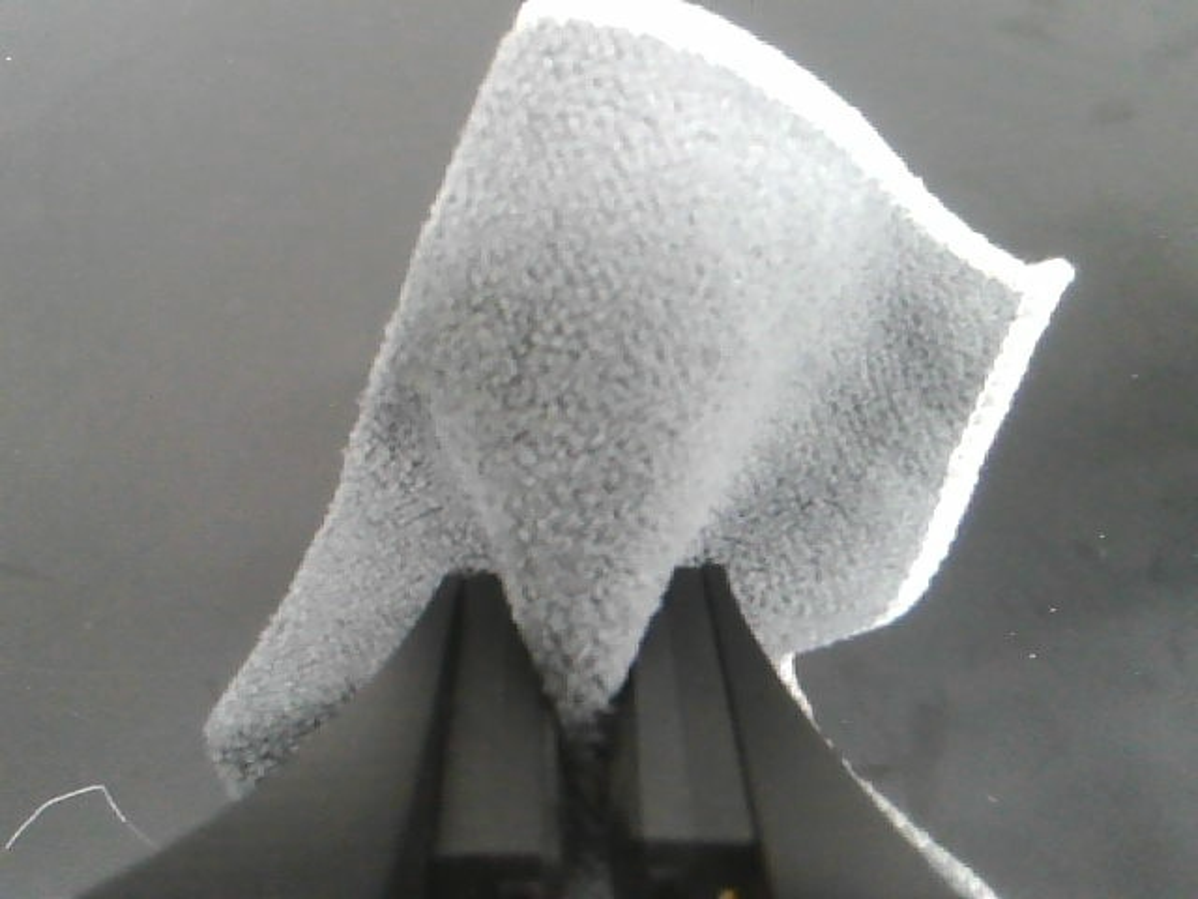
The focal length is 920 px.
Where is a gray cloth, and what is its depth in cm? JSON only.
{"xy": [695, 356], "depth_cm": 10.6}
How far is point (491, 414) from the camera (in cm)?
10.8
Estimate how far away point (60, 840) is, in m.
0.334
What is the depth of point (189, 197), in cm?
46.8
